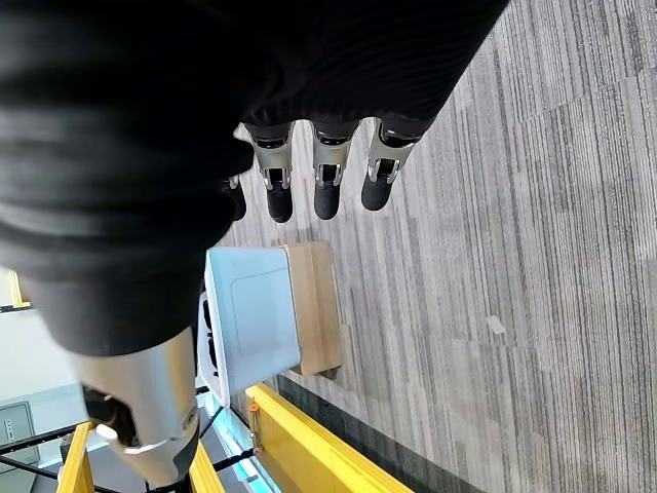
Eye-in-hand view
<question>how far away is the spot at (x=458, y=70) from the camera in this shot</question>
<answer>2.9 inches</answer>
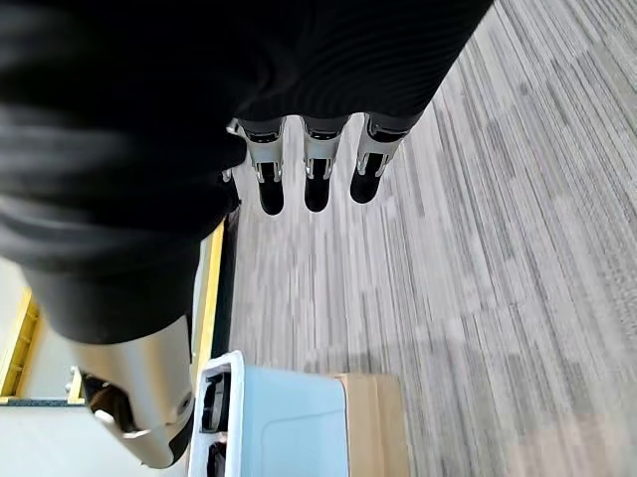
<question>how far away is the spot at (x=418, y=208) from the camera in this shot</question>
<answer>29.4 inches</answer>
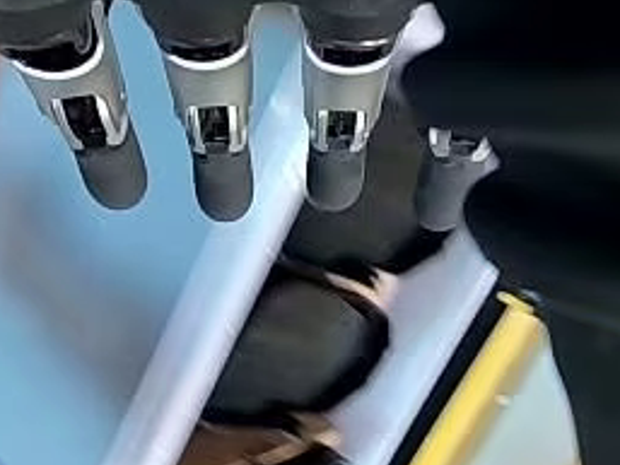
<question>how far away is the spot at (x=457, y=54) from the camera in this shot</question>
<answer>2.7 inches</answer>
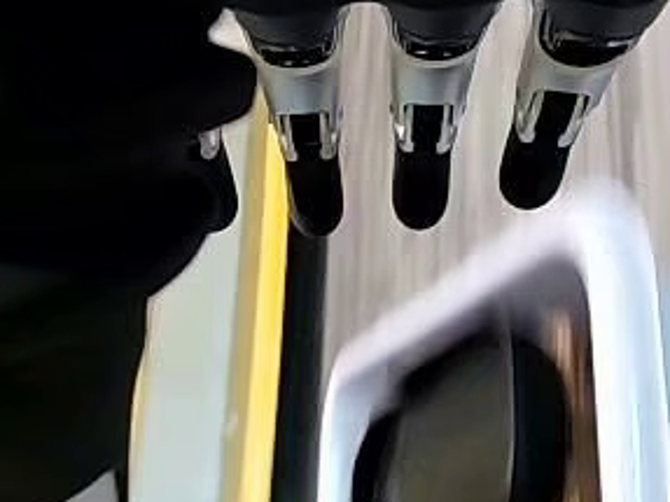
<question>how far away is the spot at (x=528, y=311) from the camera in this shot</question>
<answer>13.9 inches</answer>
